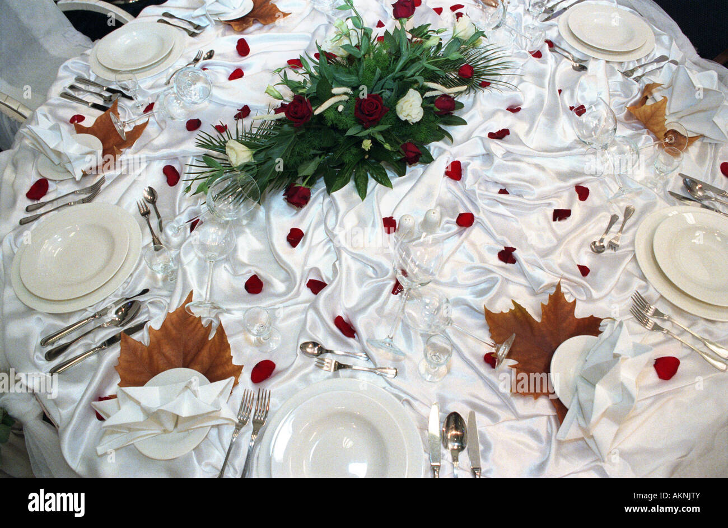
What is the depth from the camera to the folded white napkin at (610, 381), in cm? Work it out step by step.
Edges: (624, 323), (559, 440)
Physical size across the line of sight ≈ 31.1 cm
Apparent size = √((624 - 559)² + (440 - 323)²) = 134 px
Focal length ≈ 460 px
Distance from the camera = focal length × physical size / apparent size = 460 × 31.1 / 134 = 106.8 cm
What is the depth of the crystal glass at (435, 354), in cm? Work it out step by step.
Edges: (441, 334), (429, 381)
Physical size across the line of sight ≈ 12.9 cm
Apparent size = √((441 - 429)² + (381 - 334)²) = 49 px
Distance from the camera = focal length × physical size / apparent size = 460 × 12.9 / 49 = 121.1 cm
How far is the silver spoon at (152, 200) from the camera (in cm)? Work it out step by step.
Edges: (144, 189), (162, 228)
Physical size across the line of sight ≈ 14.6 cm
Apparent size = √((162 - 144)² + (228 - 189)²) = 43 px
Distance from the camera = focal length × physical size / apparent size = 460 × 14.6 / 43 = 156.2 cm
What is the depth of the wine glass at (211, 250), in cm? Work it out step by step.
Edges: (220, 218), (203, 324)
Physical size across the line of sight ≈ 32.4 cm
Apparent size = √((220 - 203)² + (324 - 218)²) = 107 px
Distance from the camera = focal length × physical size / apparent size = 460 × 32.4 / 107 = 139.3 cm
